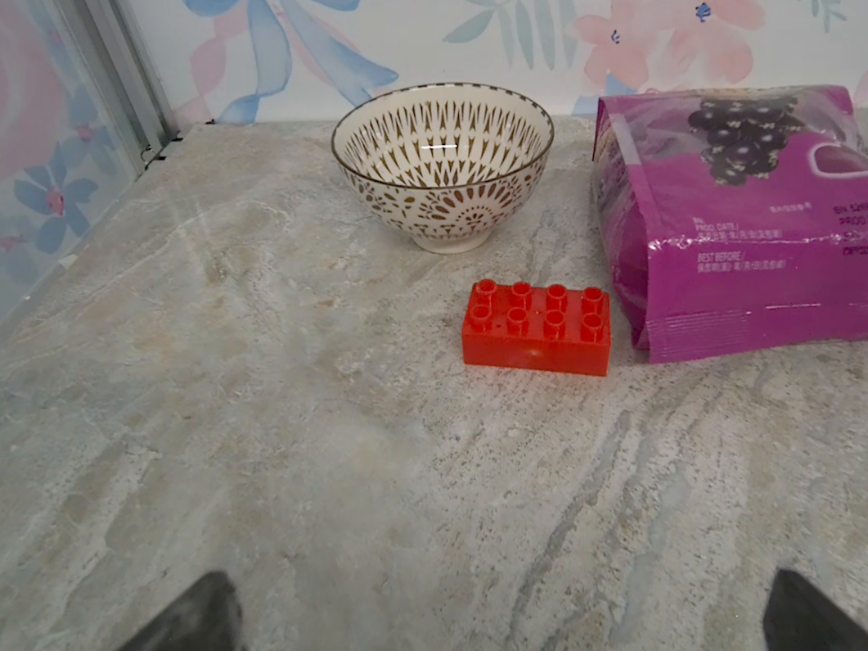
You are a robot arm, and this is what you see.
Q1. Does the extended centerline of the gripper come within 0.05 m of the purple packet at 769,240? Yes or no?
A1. no

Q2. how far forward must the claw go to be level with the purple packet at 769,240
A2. 0.129 m

